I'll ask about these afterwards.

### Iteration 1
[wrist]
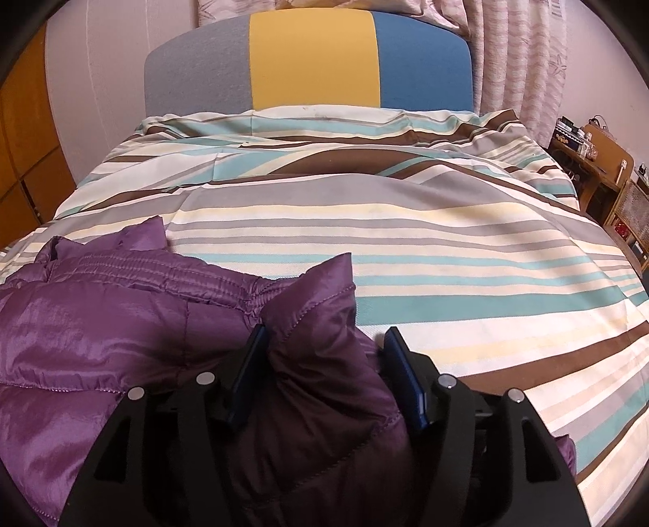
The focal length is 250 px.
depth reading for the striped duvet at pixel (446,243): 16.9cm
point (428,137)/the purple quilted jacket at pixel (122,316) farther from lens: point (428,137)
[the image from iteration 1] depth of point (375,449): 6.3cm

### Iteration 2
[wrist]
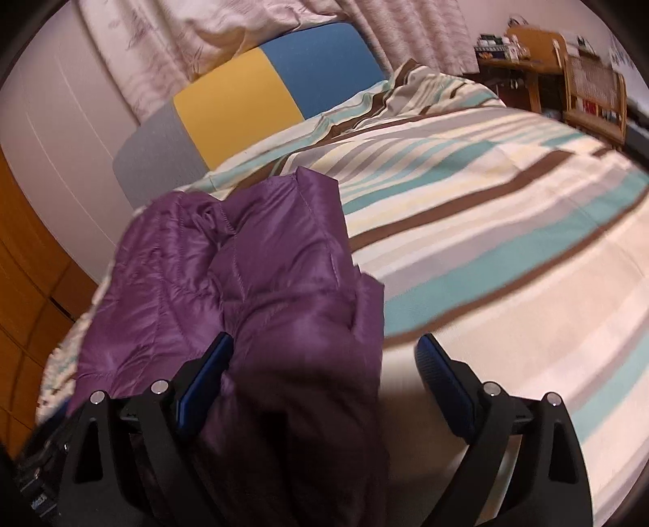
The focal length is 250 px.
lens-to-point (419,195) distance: 20.0cm
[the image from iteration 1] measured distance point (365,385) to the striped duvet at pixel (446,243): 13.1cm

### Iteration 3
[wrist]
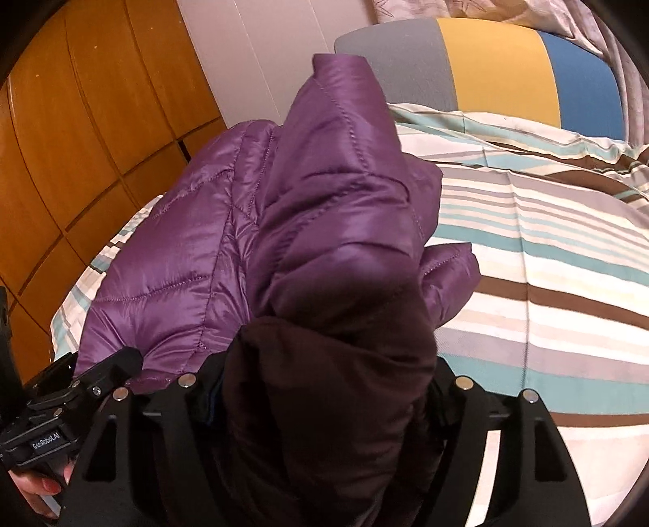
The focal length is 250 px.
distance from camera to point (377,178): 7.6cm
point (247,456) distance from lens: 6.3cm
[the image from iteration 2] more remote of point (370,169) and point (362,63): point (362,63)
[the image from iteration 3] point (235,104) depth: 121.3cm
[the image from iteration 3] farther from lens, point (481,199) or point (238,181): point (481,199)
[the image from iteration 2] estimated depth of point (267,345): 9.2cm
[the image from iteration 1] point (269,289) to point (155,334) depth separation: 2.9cm
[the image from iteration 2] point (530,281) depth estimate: 11.0cm
